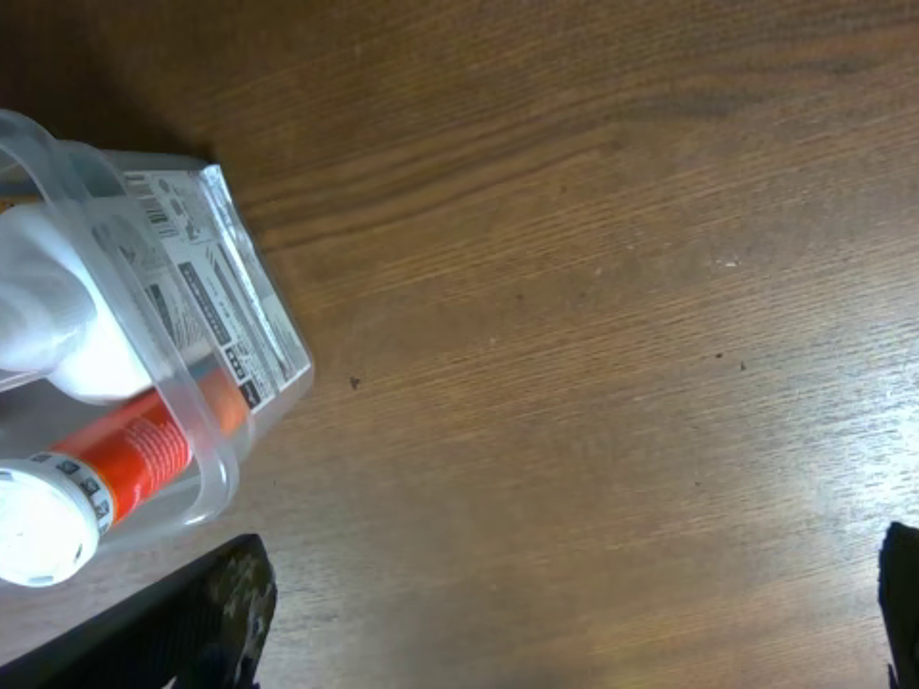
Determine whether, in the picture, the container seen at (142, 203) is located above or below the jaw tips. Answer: above
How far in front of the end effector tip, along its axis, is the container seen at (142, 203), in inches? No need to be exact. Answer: roughly 5 in
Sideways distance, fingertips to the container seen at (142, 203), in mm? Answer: 135 mm to the left
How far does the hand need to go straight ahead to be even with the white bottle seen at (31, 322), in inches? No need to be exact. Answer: roughly 3 in
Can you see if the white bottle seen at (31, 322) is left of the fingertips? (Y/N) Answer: Y
